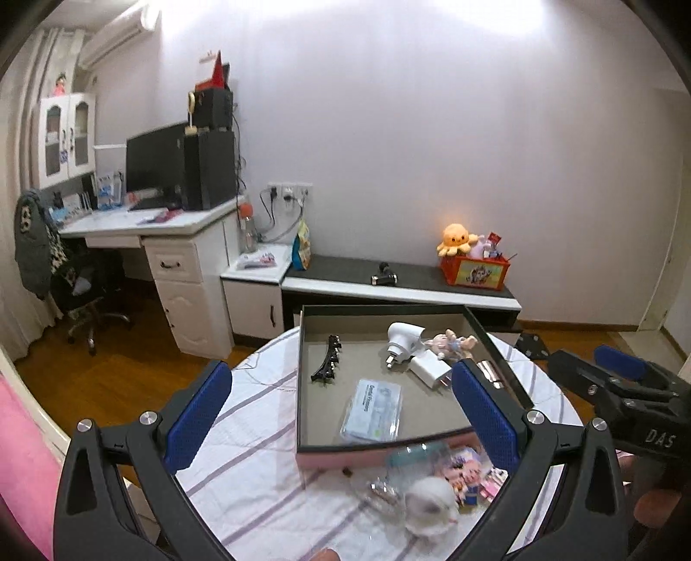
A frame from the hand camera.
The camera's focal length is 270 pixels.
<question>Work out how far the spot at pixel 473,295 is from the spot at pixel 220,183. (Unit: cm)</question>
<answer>134.1 cm.</answer>
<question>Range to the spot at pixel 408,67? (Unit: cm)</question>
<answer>95.7 cm.</answer>
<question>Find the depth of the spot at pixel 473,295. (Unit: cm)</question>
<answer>117.7 cm.</answer>
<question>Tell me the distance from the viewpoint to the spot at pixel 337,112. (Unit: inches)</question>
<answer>43.9 in.</answer>
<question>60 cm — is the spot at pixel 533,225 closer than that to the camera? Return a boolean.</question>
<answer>False</answer>
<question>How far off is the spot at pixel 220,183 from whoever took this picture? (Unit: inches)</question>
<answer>44.2 in.</answer>
